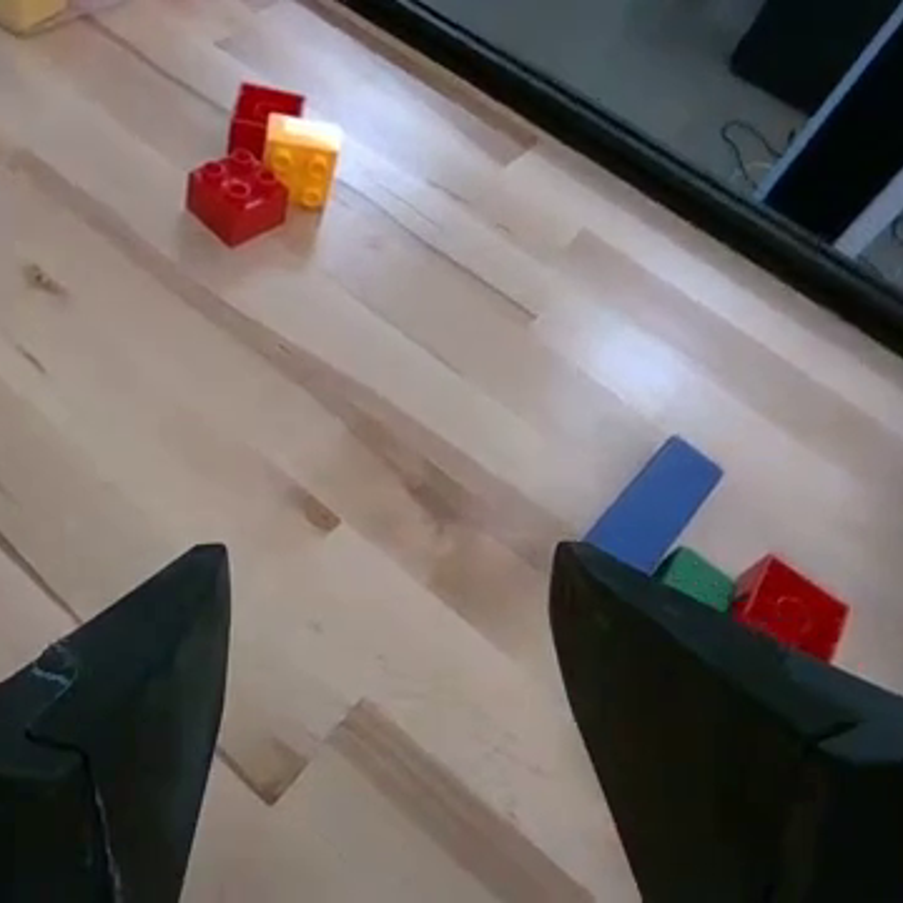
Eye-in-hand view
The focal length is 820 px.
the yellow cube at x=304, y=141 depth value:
35 cm
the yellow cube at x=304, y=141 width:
3 cm
